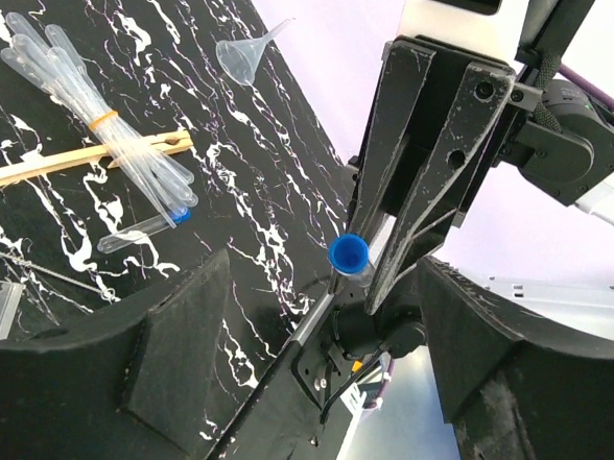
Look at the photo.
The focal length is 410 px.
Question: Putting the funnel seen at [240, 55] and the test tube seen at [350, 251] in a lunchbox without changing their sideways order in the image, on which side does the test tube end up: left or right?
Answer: Right.

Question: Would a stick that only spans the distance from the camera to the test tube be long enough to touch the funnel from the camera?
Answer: No.

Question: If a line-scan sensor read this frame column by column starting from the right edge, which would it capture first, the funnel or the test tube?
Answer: The test tube.

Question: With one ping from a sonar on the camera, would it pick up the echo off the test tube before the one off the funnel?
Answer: Yes.

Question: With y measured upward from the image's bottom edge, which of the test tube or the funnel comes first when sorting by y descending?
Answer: The funnel.

